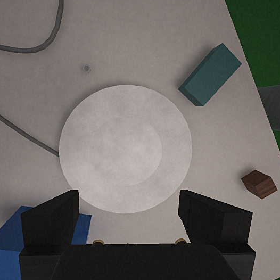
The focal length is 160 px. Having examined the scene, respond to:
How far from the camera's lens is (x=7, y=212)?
22.6cm

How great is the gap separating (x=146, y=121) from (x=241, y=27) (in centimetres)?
92.9

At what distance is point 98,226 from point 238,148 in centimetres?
25.8

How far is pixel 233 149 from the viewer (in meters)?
0.27

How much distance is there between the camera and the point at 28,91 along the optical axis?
0.20 m

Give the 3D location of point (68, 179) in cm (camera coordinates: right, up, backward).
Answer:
(-10.6, -5.8, -21.8)

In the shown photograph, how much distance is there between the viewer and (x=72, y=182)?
220mm

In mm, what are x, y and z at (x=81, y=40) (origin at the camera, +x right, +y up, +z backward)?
(-78, 130, -197)

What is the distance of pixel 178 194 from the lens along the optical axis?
0.877ft

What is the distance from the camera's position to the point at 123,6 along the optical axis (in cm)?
19.8

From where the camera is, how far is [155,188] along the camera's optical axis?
0.25 m

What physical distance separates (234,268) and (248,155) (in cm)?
24.0

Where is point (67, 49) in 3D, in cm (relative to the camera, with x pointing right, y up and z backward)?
(-9.6, 11.9, -19.6)

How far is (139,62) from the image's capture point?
0.705ft

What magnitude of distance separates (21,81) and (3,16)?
0.259 ft

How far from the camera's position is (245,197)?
288 mm
